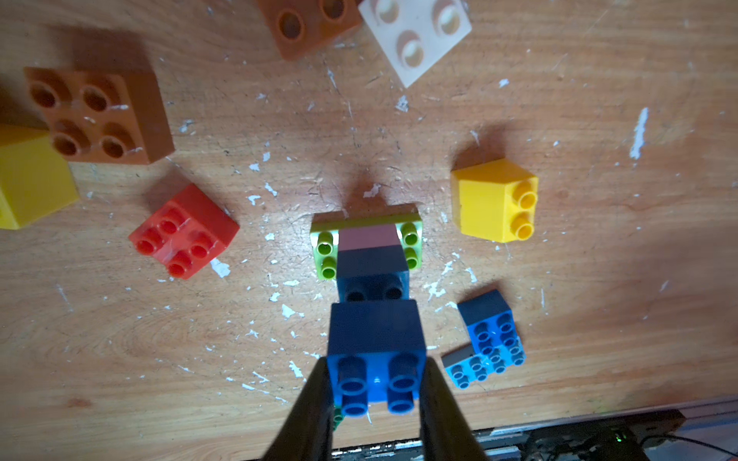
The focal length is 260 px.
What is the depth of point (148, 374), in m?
0.192
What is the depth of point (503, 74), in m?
0.125
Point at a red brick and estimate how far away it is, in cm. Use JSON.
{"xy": [183, 231], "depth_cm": 12.2}
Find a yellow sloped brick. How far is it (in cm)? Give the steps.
Position in the image: (491, 200)
Edges: (494, 160), (494, 241)
Size in pixels = 241 - 160 = 81 px
Physical size ~ 4.1 cm
Depth = focal length * physical size / size in pixels = 260 * 4.1 / 81 = 13.2 cm
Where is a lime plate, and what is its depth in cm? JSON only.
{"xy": [325, 249], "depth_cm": 14.4}
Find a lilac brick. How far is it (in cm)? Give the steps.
Position in the image: (367, 238)
Edges: (339, 240), (397, 234)
Size in pixels = sqrt((397 - 339)**2 + (240 - 234)**2) = 58 px
Physical size ~ 3.0 cm
Depth = focal length * physical size / size in pixels = 260 * 3.0 / 58 = 13.4 cm
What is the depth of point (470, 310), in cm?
18.5
